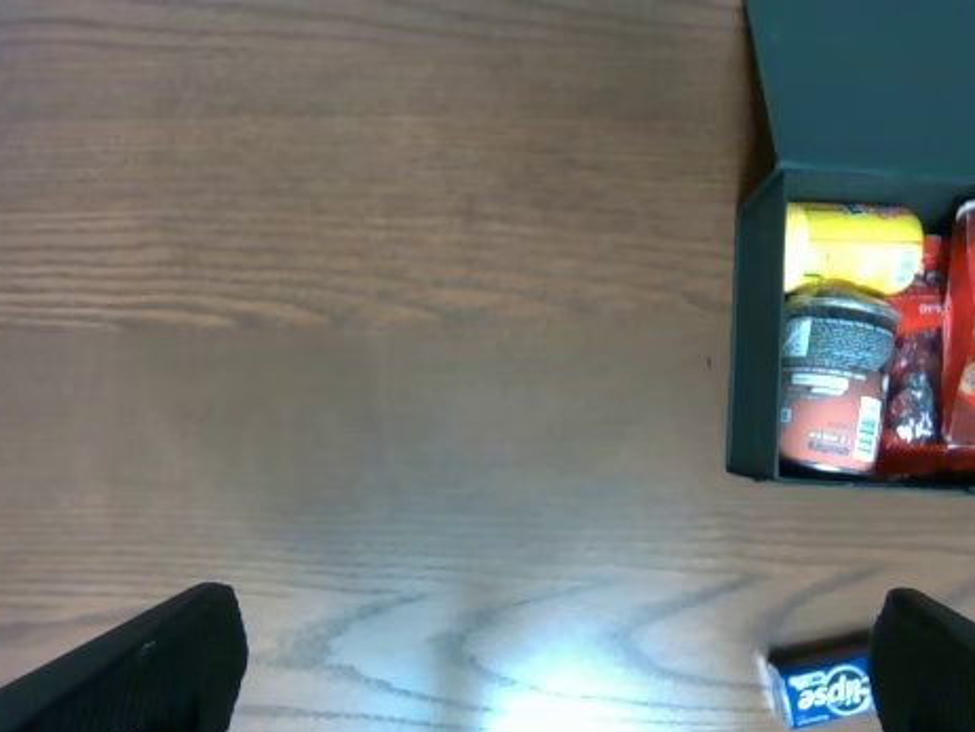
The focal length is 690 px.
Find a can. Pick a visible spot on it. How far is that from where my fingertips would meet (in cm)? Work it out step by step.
Where the fingertips would meet: pixel (543, 621), depth ≈ 9.5 cm
Can: pixel (838, 319), depth ≈ 40.3 cm
Ahead = object depth - fingertip depth = 40.3 - 9.5 = 30.8 cm
Right of the fingertips ≈ 17.0 cm
Down from the fingertips ≈ -6.9 cm
Straight-line distance = sqrt(ahead^2 + right^2 + down^2) = sqrt(30.8^2 + 17.0^2 + (-6.9)^2) = 35.9 cm
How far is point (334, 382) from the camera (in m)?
0.458
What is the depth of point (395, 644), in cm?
44.8
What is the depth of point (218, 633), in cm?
9.1
